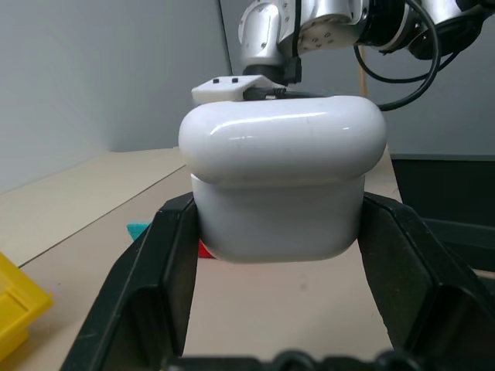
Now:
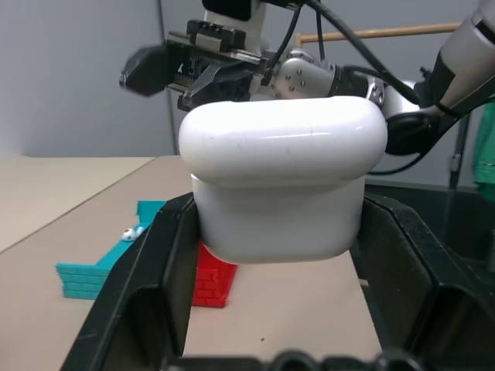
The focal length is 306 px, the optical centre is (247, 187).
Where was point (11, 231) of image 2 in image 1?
[98, 206]
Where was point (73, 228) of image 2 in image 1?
[146, 201]
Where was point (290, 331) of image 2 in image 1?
[341, 277]
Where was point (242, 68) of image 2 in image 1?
moved
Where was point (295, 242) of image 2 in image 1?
moved
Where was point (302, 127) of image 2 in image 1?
moved
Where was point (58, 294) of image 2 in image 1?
hidden
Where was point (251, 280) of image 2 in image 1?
hidden
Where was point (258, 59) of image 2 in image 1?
moved
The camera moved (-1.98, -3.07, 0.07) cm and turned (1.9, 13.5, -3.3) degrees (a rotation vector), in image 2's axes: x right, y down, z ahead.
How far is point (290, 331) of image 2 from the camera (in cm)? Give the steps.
In image 1: (341, 277)
Lens distortion: small
With the camera's turn undone = (341, 277) rotated by (-1.9, -13.5, 3.3) degrees = (261, 287)
Parallax in y = 287 − 331 = -44 px
Pixels from centre = 287 − 187 = 100 px
Depth = (focal length × move down − pixels from centre × move ahead) / parallax = (306 × (-3.07) − 100 × 0.07) / (-44) = (-939.42 − 7) / (-44) = -946.42 / (-44) = 21.5 cm
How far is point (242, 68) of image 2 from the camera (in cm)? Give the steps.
In image 1: it moved, so can't triangulate
Depth ≈ 21.1 cm
